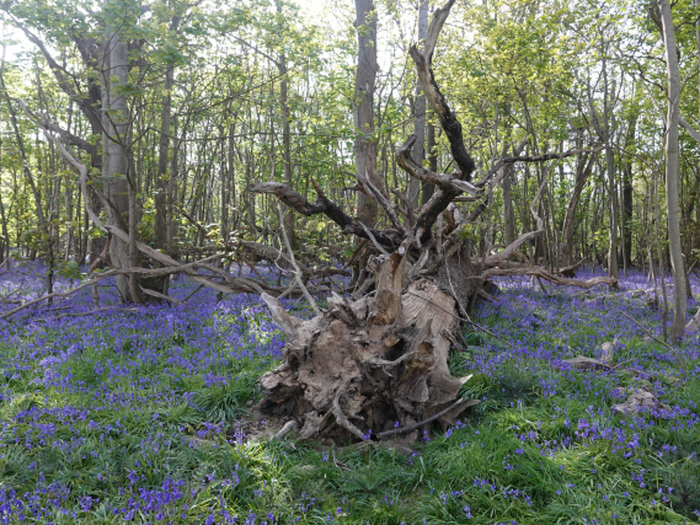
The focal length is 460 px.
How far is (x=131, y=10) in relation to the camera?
6.17 meters

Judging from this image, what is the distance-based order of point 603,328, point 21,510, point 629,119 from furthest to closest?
point 629,119 > point 603,328 > point 21,510

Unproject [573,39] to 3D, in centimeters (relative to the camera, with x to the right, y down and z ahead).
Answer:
(472, -469, 969)

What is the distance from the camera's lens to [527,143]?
38.5 ft

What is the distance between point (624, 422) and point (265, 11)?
10256 millimetres

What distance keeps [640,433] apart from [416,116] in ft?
28.6

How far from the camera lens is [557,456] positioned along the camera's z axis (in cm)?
356

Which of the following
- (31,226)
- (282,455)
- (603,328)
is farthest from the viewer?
(31,226)

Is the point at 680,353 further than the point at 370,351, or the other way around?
the point at 680,353

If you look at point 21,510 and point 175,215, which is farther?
point 175,215

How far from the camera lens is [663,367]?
539cm

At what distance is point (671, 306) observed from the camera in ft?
28.6

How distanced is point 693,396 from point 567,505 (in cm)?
220

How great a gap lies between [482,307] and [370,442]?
5.05 m

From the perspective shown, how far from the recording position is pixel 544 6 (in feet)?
42.3

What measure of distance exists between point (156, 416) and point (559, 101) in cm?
1150

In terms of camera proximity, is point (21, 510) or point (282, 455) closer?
point (21, 510)

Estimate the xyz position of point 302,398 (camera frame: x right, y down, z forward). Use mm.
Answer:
(-452, 1287, 4337)

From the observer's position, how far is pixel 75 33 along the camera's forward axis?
6560 mm

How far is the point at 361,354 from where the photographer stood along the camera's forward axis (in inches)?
169

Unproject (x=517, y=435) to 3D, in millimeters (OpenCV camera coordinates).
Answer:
(1446, 1499, 3975)

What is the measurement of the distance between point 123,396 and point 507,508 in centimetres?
347

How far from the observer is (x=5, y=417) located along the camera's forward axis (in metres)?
3.91
